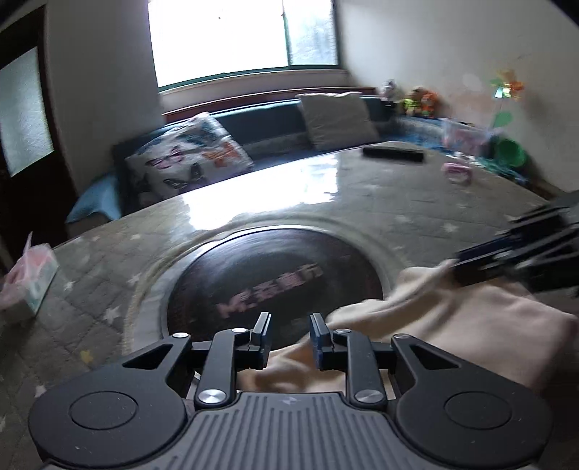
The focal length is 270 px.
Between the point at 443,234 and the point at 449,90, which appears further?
the point at 449,90

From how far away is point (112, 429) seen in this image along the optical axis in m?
0.040

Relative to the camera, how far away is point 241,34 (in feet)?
6.472

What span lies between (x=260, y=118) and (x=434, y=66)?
1.577 meters

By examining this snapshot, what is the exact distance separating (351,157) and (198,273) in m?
0.466

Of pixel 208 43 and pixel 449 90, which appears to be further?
pixel 208 43

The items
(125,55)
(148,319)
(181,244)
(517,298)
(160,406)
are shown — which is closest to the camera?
(160,406)

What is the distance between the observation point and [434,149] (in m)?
1.667

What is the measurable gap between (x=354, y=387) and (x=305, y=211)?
0.342 meters

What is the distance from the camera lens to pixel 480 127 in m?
1.467

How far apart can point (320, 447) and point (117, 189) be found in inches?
64.63

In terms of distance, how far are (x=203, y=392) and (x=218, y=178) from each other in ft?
4.798

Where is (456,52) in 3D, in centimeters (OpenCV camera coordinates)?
(131.2, -160.9, 135.8)

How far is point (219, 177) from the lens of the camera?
55.28 inches

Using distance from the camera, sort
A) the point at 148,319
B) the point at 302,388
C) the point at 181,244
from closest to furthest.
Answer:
the point at 302,388 < the point at 148,319 < the point at 181,244

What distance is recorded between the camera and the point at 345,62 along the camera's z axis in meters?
2.485

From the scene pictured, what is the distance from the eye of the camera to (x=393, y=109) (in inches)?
81.66

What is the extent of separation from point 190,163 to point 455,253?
138.9 cm

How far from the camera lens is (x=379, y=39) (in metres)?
1.933

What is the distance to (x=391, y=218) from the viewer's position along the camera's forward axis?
36.0 cm

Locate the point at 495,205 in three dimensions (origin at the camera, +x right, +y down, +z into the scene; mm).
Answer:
(364, -88, 370)

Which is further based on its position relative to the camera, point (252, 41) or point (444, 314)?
point (252, 41)

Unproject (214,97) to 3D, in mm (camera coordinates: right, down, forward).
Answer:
(-714, -1455, 2101)
